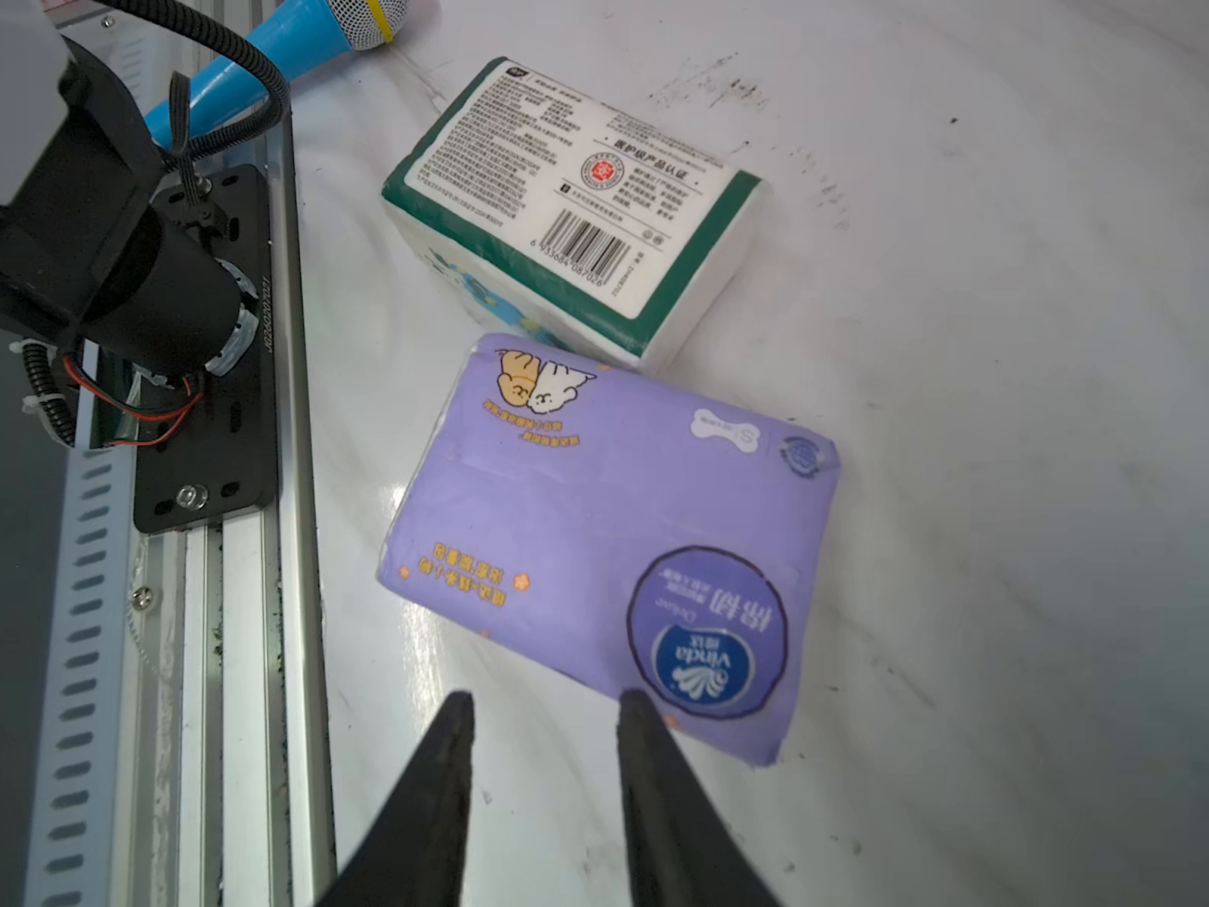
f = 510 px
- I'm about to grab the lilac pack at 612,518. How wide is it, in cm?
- 13.1cm
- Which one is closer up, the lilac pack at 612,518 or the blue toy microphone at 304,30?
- The lilac pack
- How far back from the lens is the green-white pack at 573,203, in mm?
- 200mm
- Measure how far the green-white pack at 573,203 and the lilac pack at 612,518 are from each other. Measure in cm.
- 11.6cm
